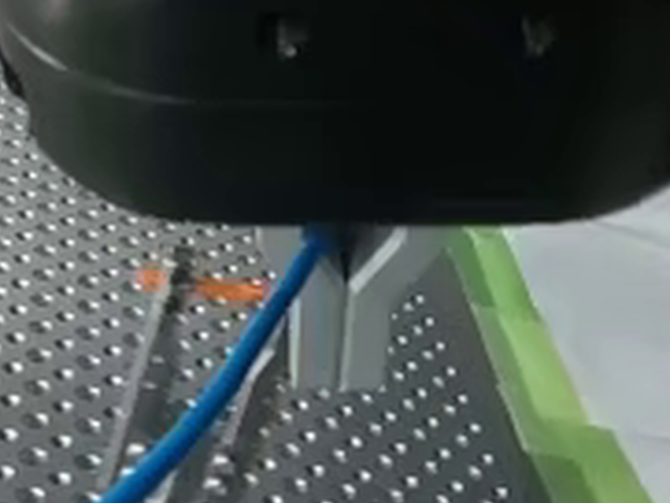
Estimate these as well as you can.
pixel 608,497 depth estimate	484 mm
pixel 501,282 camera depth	624 mm
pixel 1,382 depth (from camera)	426 mm
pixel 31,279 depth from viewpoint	490 mm
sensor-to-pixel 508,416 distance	514 mm
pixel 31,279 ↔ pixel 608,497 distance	267 mm
